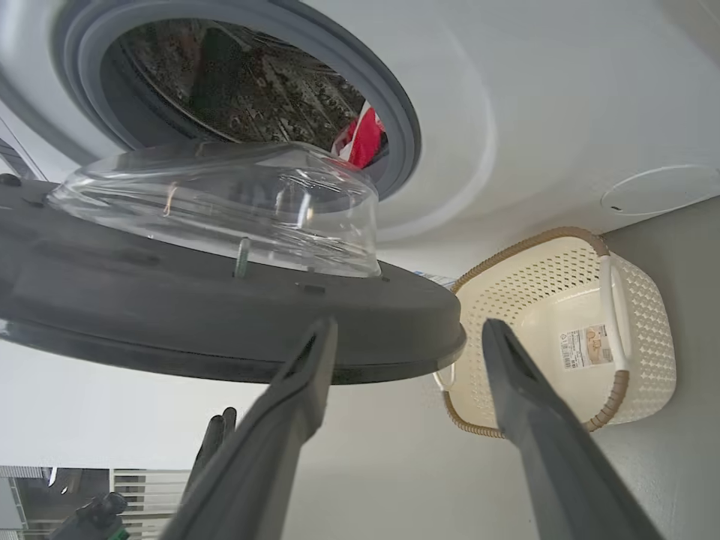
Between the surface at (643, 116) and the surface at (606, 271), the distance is 0.141 m.
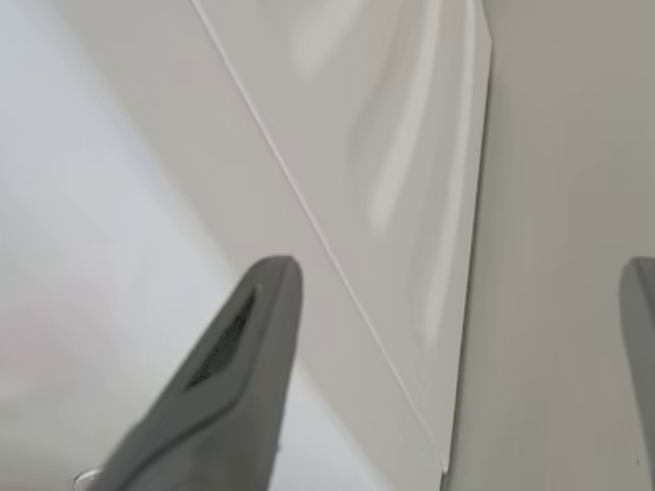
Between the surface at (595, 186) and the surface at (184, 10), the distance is 0.397 m.
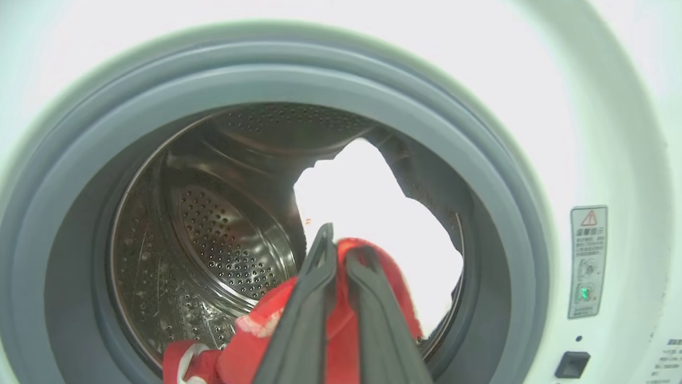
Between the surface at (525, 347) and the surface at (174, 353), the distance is 0.276 m.
